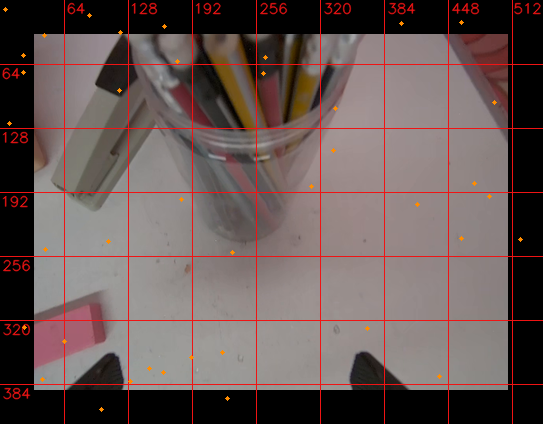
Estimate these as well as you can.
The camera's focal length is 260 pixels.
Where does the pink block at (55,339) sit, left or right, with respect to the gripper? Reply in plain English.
left

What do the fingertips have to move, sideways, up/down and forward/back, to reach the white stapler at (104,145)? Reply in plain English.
Should be 11.5 centimeters to the left, 4.0 centimeters up and 15.6 centimeters forward.

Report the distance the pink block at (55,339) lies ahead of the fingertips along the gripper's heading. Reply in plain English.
Approximately 7.3 centimeters.

